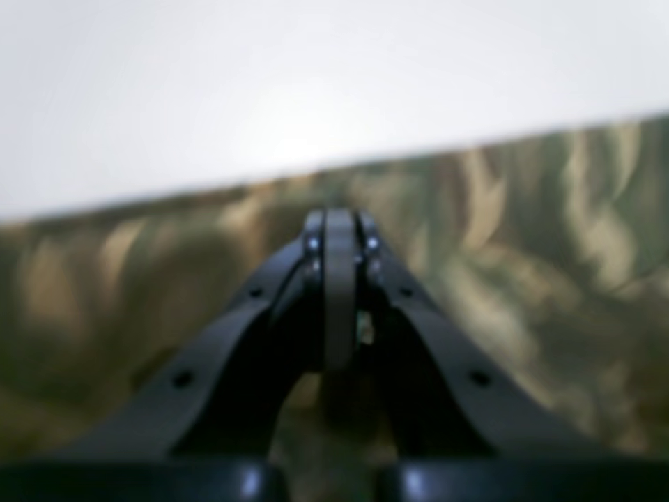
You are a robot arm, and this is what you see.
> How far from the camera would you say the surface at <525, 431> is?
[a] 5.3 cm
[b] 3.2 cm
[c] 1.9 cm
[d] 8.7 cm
[a]
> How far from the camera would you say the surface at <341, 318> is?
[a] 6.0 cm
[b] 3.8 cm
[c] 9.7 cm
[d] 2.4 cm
[c]
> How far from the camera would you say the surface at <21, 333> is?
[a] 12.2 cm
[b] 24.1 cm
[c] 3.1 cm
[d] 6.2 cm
[a]
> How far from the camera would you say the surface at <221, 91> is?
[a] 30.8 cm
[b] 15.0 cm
[b]
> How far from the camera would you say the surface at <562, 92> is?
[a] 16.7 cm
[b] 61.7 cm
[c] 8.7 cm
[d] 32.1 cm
[a]
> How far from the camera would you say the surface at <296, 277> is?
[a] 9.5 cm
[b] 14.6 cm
[a]
